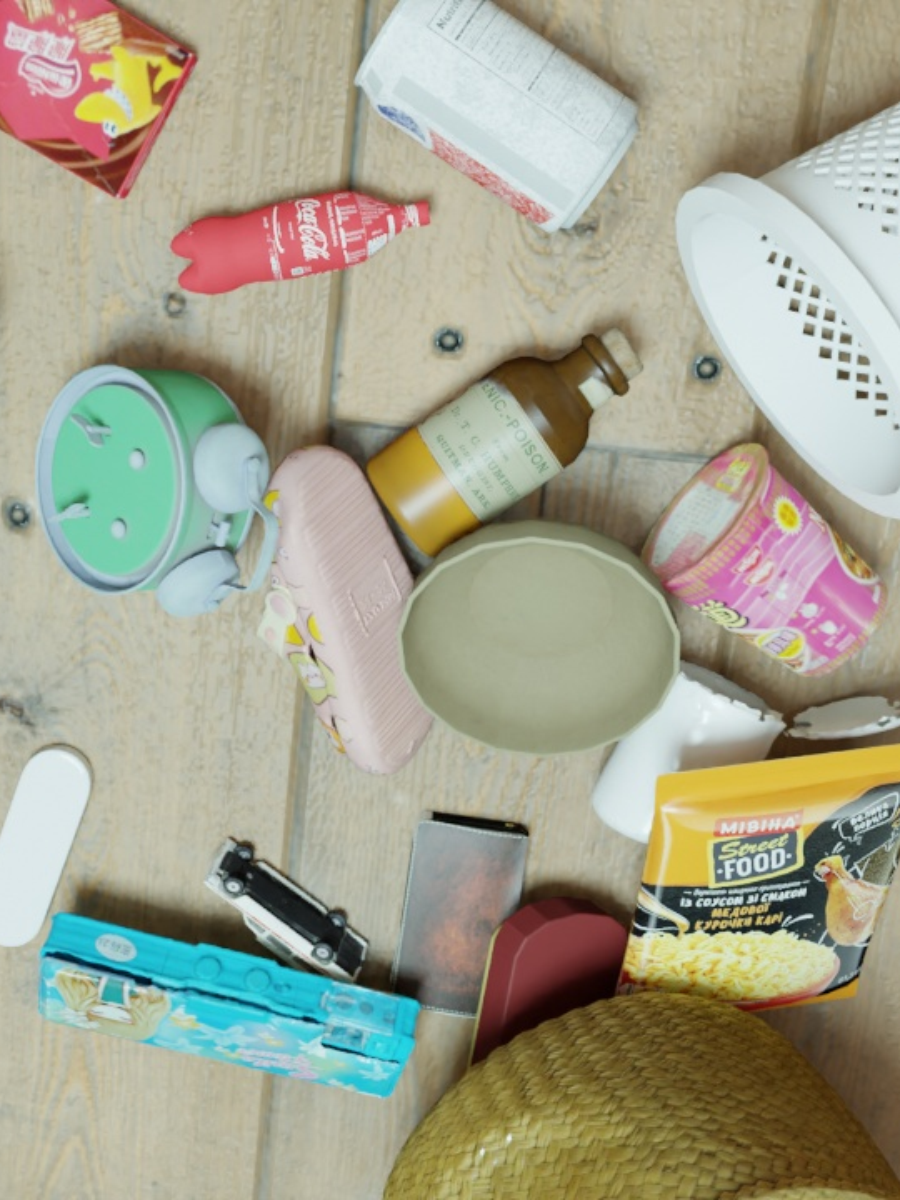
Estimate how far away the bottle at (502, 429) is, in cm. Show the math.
Endpoints: (389, 517), (632, 347)
Real size ≈ 16.3 cm
Size in pixels = sqrt((632 - 389)^2 + (517 - 347)^2) = 297 px
Focal length ≈ 1530 px
Depth = focal length * real size / size in pixels = 1530 * 16.3 / 297 = 84.0 cm
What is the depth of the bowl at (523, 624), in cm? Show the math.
Endpoints: (400, 638), (679, 636)
Real size ≈ 15.4 cm
Size in pixels = sqrt((679 - 400)^2 + (638 - 636)^2) = 279 px
Depth = focal length * real size / size in pixels = 1530 * 15.4 / 279 = 84.5 cm
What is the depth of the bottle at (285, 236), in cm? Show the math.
Endpoints: (174, 254), (429, 204)
Real size ≈ 14.2 cm
Size in pixels = sqrt((429 - 174)^2 + (254 - 204)^2) = 260 px
Depth = focal length * real size / size in pixels = 1530 * 14.2 / 260 = 83.6 cm
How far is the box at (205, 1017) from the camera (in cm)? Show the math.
Endpoints: (41, 960), (414, 1049)
Real size ≈ 23.3 cm
Size in pixels = sqrt((414 - 41)^2 + (1049 - 960)^2) = 383 px
Depth = focal length * real size / size in pixels = 1530 * 23.3 / 383 = 93.1 cm
